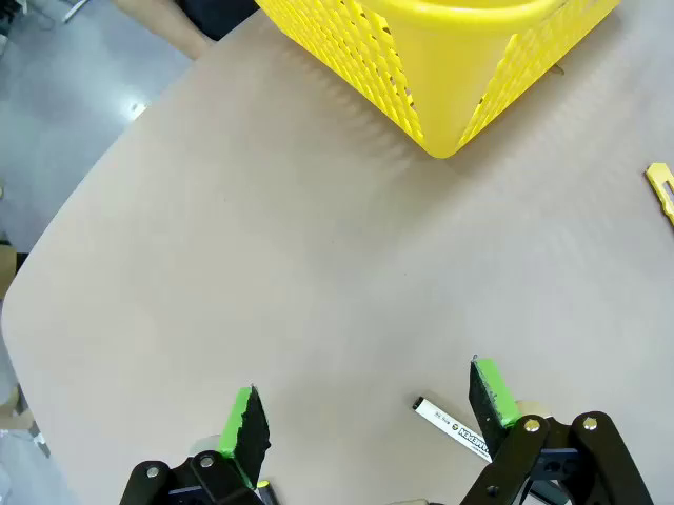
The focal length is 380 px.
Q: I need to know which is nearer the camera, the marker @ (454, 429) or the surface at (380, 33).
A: The surface at (380, 33) is closer to the camera.
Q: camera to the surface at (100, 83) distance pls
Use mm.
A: The depth is 1572 mm.
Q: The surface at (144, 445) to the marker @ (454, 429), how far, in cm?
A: I get 24.2 cm.
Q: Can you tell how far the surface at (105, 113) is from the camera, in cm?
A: I'd say 151.2 cm.
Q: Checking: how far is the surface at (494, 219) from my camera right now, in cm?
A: Roughly 23.4 cm.
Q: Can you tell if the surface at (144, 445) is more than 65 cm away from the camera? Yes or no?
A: No.
